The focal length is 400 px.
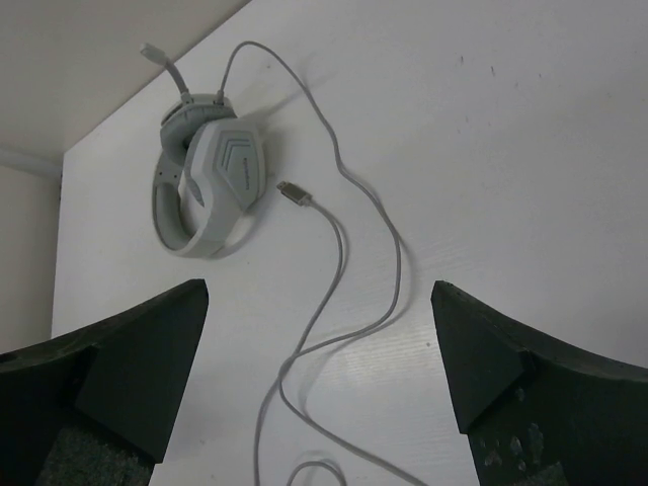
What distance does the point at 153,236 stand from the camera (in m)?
0.616

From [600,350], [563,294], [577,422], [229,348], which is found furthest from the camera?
[229,348]

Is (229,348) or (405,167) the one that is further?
(229,348)

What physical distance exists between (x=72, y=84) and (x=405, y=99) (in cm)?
62.3

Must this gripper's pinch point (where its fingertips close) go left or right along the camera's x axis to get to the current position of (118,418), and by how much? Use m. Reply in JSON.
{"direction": "left", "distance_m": 0.043}

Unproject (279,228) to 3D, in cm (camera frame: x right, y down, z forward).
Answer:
(-6.4, -1.4, 48.0)

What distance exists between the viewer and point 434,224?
1.240 feet

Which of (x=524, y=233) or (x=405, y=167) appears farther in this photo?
(x=405, y=167)

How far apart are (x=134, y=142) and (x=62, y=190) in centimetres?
25.0

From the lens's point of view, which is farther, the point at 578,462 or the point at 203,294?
the point at 203,294

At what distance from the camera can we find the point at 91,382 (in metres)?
0.080

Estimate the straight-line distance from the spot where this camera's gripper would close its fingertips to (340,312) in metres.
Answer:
0.268

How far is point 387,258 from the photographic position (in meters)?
0.396

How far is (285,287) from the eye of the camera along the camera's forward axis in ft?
1.498

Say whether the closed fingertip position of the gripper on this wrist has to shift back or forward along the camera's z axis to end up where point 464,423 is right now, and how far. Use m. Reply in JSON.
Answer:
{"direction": "back", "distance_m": 0.034}

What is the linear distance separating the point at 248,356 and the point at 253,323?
0.127 ft

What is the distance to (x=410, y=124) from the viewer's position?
41.5cm

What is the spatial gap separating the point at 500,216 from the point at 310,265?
204 millimetres

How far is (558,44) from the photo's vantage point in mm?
352

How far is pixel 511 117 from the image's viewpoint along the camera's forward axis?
0.360 meters

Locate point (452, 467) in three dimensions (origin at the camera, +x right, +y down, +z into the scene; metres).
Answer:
(0.098, 0.188, 0.325)

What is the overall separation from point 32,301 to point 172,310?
848mm

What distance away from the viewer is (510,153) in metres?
0.354

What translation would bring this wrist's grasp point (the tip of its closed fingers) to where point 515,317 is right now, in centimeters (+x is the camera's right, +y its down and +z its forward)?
(15.6, 4.4, 17.5)

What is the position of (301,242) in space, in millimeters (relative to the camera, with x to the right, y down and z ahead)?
(-37, 3, 458)

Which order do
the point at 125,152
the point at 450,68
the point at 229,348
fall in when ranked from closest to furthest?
the point at 450,68, the point at 229,348, the point at 125,152

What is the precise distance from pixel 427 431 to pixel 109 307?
1.759ft
